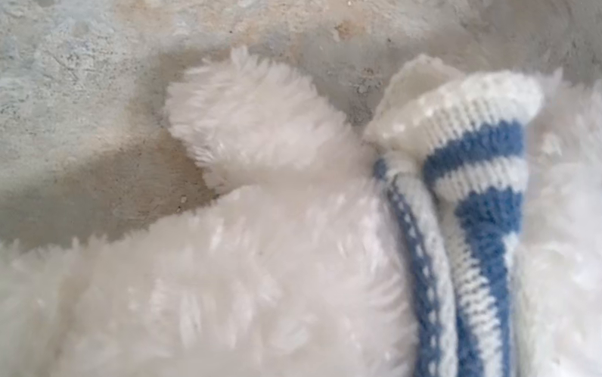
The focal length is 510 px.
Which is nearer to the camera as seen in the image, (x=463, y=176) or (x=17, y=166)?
(x=463, y=176)

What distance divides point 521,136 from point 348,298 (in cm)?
5.5

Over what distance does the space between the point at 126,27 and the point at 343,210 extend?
109mm

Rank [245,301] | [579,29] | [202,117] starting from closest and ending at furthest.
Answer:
[245,301] < [202,117] < [579,29]

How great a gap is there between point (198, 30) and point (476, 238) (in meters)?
0.13

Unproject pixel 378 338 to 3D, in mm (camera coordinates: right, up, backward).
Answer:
(16, -29, -100)

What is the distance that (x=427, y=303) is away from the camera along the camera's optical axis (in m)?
0.10

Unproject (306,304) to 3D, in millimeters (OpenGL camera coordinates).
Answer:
(1, -23, -103)

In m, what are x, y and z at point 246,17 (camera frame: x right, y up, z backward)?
(-0.021, 0.059, -0.197)

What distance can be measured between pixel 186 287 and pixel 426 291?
0.165 ft

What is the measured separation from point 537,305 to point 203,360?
7.4cm

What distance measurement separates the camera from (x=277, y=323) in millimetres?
102

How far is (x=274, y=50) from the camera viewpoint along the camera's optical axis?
0.652ft

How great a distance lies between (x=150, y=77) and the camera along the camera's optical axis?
17.7 cm

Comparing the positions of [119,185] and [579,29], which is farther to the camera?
[579,29]

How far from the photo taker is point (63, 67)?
16.7 cm

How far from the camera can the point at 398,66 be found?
221 mm

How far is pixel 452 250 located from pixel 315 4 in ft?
0.44

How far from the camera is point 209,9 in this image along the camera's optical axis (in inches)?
7.53

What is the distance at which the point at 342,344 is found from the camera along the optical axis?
3.90 inches

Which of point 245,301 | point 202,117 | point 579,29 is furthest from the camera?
point 579,29

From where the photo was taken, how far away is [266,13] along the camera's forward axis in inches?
7.89

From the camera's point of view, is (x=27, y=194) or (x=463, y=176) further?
(x=27, y=194)
